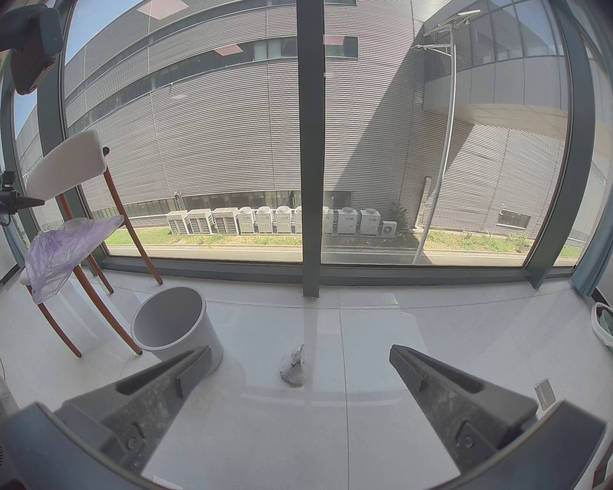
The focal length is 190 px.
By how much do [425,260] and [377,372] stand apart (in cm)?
62.8

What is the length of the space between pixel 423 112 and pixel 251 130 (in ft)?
2.131

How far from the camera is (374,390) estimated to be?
0.457 meters

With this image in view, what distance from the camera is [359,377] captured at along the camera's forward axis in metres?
0.495

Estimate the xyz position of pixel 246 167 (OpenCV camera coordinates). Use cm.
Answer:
(-23.6, -30.9, 71.0)

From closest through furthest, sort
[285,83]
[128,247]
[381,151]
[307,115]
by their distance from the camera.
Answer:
[307,115]
[285,83]
[381,151]
[128,247]

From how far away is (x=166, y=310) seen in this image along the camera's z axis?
1.643ft

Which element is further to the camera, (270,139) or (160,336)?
(270,139)

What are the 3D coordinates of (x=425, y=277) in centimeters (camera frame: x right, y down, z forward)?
(57.4, 14.8, 82.1)

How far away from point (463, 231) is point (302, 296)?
0.850m

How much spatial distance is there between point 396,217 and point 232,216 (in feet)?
2.388

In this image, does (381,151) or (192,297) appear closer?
(192,297)

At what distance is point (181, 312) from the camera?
53.4 centimetres

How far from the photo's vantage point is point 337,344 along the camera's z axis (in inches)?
23.51

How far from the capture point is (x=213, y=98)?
1.855 ft

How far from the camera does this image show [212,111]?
594 millimetres

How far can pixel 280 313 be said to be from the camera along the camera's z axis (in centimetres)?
71.6

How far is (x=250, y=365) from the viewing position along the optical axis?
0.535 meters

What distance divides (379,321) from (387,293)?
0.172 m

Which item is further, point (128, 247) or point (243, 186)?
point (128, 247)

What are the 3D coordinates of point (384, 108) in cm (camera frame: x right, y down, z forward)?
(28.2, -49.7, 58.1)

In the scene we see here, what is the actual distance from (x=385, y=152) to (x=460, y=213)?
479 mm

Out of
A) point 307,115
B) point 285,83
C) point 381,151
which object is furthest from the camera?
point 381,151
